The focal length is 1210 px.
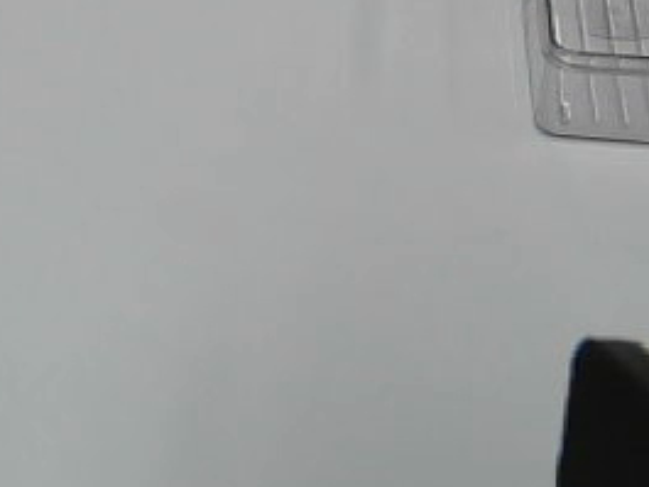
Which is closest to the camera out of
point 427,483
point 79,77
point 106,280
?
point 427,483

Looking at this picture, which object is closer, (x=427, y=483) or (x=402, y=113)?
(x=427, y=483)

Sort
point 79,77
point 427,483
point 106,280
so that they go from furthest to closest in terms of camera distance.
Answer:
point 79,77 → point 106,280 → point 427,483

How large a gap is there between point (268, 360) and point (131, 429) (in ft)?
0.168

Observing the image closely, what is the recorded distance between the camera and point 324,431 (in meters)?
0.397

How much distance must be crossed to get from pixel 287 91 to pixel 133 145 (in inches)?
2.63

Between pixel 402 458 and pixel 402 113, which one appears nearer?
pixel 402 458

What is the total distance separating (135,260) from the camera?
42.8 cm

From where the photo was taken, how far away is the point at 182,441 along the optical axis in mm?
390

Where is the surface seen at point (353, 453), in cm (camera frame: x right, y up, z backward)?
(0.9, -6.6, -39.4)

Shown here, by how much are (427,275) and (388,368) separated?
40 mm

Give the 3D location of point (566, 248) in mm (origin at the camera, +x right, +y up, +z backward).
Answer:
(86, -1, -447)

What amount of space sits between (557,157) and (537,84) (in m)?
0.029

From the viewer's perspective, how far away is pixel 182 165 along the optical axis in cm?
45.5

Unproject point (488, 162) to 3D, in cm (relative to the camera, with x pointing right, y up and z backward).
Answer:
(6.2, 3.1, -46.7)

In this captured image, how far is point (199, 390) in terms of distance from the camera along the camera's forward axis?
402 mm

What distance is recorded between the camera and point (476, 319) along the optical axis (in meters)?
0.426

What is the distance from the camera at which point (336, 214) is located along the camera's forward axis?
17.60 inches

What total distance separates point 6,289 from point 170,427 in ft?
0.255

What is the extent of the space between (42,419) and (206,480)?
0.185 ft

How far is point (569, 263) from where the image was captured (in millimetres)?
444

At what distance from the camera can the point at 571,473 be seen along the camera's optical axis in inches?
4.89
